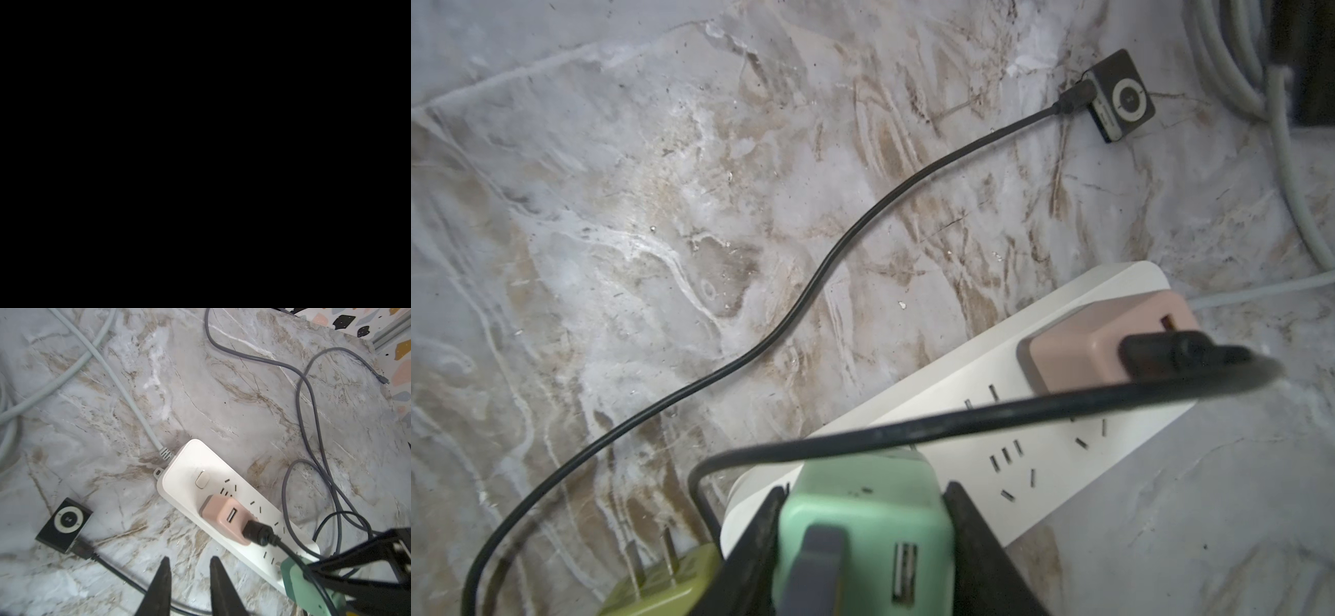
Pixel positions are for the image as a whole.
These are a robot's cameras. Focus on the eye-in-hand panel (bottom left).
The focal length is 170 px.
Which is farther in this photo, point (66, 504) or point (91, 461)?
point (91, 461)

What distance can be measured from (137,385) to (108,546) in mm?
186

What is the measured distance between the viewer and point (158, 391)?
0.23 m

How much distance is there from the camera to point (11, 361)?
170mm

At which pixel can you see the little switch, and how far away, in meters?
[202, 478], 0.198 meters

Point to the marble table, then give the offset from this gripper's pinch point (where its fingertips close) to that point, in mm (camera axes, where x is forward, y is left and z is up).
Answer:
(213, 388), offset (184, -20, 162)

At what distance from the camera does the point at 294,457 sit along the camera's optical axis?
1.023ft

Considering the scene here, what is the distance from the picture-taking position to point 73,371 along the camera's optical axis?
0.19 m

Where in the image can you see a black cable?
(112, 568)

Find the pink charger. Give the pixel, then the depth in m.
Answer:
[223,519], 0.145 m

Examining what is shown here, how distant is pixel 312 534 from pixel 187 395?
279 millimetres

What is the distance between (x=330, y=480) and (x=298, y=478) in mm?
62

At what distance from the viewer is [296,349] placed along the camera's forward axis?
1.298ft

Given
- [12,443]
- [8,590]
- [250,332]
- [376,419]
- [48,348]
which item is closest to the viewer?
[8,590]

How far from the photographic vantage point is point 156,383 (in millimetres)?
237

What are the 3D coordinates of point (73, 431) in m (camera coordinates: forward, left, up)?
(0.179, 0.146, 0.031)

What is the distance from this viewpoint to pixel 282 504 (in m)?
0.28

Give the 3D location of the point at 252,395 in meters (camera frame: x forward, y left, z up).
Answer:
(0.307, -0.078, 0.106)

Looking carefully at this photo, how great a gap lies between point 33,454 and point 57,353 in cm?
11.7

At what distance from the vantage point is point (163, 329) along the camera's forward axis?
0.27 metres

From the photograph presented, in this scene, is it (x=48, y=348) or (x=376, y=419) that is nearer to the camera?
(x=48, y=348)
